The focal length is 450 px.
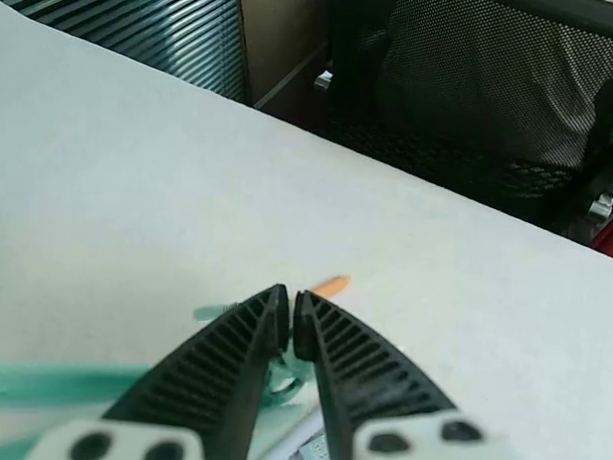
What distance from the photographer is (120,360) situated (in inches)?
12.66

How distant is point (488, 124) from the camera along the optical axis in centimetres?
58.1

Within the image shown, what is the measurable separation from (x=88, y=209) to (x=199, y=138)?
128 mm

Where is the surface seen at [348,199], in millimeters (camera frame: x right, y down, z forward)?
(41, -29, 429)

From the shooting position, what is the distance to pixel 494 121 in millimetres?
574

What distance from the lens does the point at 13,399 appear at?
0.300 metres

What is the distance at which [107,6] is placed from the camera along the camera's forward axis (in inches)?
33.26

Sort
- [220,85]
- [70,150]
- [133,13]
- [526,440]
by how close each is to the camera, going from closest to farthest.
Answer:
[526,440], [70,150], [133,13], [220,85]

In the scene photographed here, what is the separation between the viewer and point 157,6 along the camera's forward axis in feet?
3.102

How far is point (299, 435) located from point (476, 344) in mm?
155

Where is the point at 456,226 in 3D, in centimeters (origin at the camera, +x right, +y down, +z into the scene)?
(14.1, -0.3, 42.0)

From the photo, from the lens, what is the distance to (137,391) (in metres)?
0.088

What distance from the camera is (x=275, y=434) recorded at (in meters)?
0.299

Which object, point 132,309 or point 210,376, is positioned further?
point 132,309

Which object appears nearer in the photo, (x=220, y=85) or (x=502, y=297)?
(x=502, y=297)

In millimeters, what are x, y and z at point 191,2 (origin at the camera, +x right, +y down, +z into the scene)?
(-258, -510, 1015)

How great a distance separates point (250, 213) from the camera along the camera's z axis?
0.410 meters

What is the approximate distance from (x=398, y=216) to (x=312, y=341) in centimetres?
32.1

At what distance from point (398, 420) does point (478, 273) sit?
34.1 centimetres

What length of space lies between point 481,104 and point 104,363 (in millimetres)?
507

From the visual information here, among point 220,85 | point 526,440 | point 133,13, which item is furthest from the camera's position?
point 220,85

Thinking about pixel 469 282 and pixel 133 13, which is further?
pixel 133 13

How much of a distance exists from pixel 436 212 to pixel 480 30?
23.5cm
